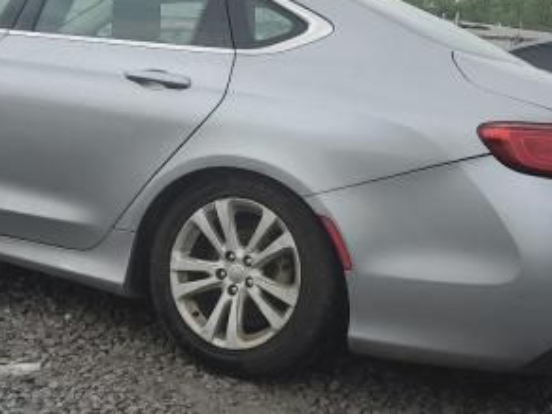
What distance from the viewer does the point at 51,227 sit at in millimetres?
3592

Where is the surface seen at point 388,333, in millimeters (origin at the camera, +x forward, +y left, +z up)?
(3060, -356, -404)

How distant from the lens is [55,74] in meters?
3.60

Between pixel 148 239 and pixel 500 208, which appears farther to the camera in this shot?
pixel 148 239

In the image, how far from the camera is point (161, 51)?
3475 mm

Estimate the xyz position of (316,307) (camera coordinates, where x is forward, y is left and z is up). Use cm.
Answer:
(312, -13, -33)

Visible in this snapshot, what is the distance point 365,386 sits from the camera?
11.3 feet

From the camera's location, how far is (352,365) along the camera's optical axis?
143 inches

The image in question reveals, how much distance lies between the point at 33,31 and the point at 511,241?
2.06 metres

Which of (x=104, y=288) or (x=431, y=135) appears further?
(x=104, y=288)

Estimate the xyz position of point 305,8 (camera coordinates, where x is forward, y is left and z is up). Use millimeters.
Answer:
(3386, -100, 697)

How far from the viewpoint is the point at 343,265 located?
3093mm

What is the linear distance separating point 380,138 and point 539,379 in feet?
4.29

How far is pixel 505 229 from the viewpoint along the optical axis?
289cm

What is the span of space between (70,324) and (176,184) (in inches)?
33.1

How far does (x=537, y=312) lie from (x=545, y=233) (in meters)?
0.24

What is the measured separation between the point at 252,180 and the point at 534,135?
2.98ft

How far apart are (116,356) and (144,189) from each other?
2.09ft

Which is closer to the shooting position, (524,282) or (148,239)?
(524,282)

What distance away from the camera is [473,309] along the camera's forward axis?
9.67 ft

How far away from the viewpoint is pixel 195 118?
129 inches
